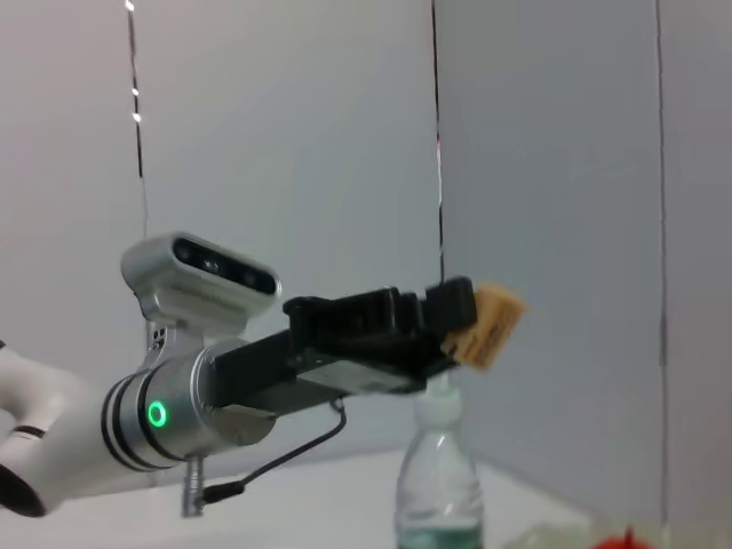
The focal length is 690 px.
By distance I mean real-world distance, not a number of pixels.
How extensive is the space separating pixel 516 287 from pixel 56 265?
52.0 centimetres

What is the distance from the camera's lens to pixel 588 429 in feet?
2.340

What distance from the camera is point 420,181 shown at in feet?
3.120

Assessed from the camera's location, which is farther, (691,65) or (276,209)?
(276,209)

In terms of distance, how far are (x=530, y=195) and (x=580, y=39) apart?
0.172 meters

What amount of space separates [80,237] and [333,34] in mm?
398

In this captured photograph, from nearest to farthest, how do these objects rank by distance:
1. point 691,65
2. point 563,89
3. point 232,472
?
point 691,65 → point 563,89 → point 232,472

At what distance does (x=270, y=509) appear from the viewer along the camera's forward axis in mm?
742

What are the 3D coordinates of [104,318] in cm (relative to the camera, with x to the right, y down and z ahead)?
(-30.6, 4.8, 79.4)

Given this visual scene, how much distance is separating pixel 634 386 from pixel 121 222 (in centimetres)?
57.5

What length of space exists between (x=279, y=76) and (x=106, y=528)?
54.8cm

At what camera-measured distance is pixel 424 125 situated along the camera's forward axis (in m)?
0.948

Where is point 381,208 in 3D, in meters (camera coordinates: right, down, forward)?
(0.010, -0.091, 0.930)

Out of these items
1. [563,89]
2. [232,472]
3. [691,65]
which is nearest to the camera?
[691,65]

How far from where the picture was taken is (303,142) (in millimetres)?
880

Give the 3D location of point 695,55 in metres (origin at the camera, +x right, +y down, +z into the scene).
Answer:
(0.270, -0.185, 0.587)

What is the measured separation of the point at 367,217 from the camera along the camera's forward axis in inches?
36.32

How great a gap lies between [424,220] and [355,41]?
0.825 feet

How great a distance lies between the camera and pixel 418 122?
0.944m

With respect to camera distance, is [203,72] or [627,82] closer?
[627,82]

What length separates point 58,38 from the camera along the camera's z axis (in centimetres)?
76.1

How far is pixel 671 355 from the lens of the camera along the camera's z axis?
2.022 feet

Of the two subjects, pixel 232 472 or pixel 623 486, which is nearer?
pixel 623 486
